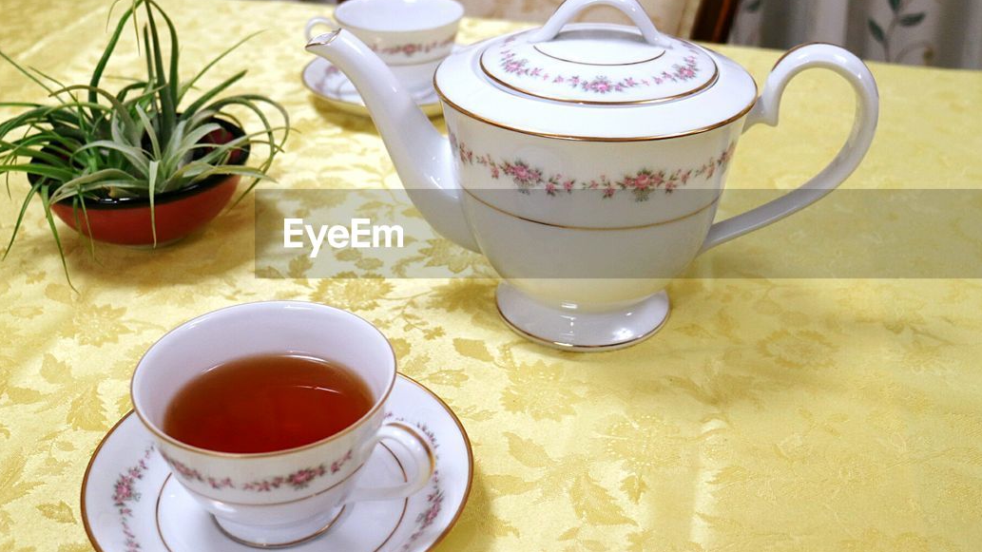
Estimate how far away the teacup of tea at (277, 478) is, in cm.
49.3
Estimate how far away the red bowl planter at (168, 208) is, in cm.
71.6
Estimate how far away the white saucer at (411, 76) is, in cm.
98.0
